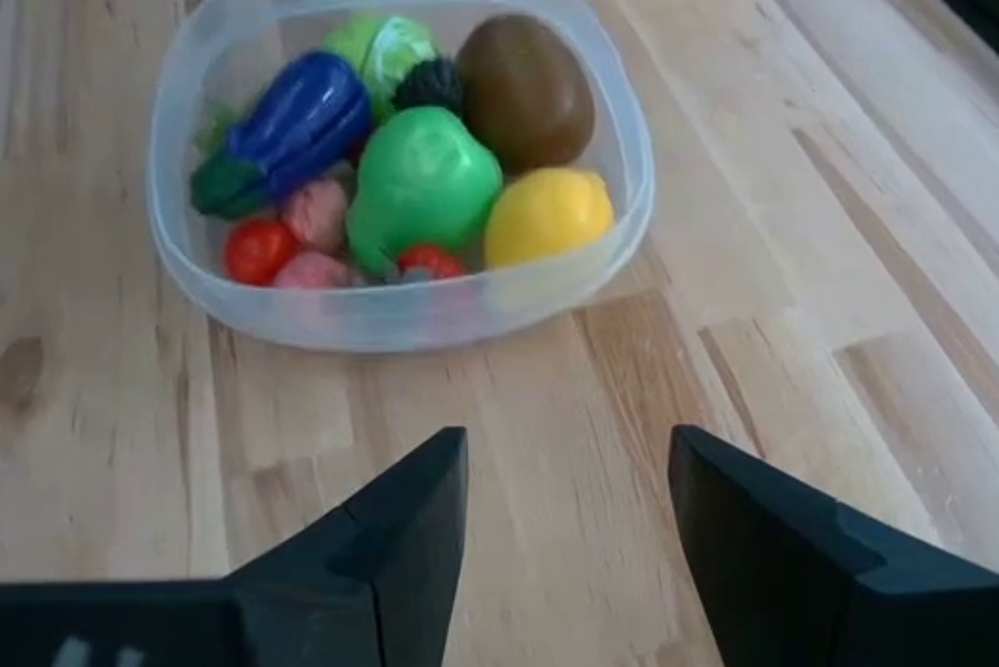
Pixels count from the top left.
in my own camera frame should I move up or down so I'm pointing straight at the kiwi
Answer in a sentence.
To line up on the kiwi, the camera view shows the gripper should go up.
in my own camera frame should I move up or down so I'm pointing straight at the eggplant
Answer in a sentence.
To line up on the eggplant, the camera view shows the gripper should go up.
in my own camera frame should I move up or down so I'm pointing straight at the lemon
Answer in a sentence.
To line up on the lemon, the camera view shows the gripper should go up.
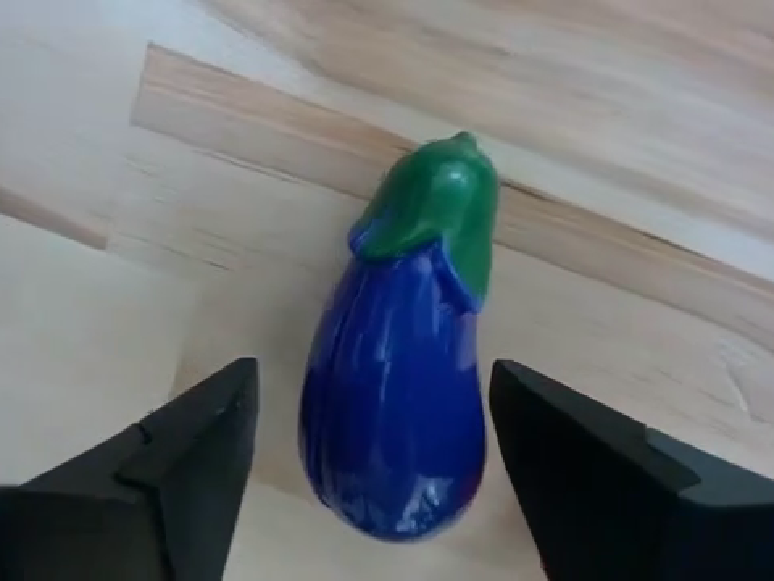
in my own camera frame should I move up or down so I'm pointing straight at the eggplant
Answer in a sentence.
To line up on the eggplant, the camera view shows the gripper should go up.
